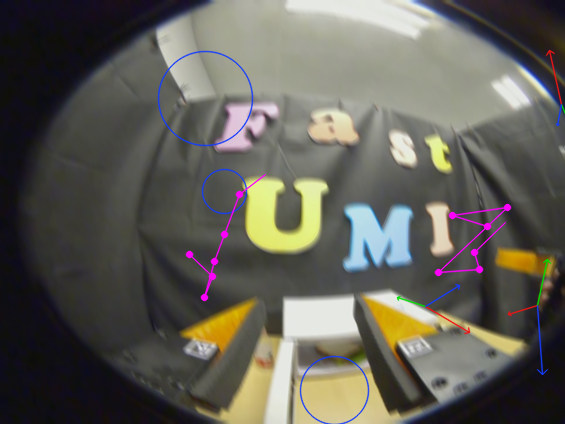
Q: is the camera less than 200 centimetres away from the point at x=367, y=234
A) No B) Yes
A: B
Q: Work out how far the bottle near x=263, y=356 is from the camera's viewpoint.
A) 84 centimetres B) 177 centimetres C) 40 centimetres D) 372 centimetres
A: C
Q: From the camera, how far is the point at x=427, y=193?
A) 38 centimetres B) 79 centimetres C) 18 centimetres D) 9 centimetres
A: B
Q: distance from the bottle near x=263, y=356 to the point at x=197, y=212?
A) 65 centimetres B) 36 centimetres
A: A
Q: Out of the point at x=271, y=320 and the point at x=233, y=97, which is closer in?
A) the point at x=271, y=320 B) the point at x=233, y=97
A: A
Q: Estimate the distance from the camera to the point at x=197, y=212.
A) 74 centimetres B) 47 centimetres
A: A
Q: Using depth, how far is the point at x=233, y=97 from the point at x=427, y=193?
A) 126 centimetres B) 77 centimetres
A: A
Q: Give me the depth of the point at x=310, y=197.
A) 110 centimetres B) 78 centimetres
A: B
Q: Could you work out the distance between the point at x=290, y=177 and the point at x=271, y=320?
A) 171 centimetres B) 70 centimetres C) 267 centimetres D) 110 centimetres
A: B
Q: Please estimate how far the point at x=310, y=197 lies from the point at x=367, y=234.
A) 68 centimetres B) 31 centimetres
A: B
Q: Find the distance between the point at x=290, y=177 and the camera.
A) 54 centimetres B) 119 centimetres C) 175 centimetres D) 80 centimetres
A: D
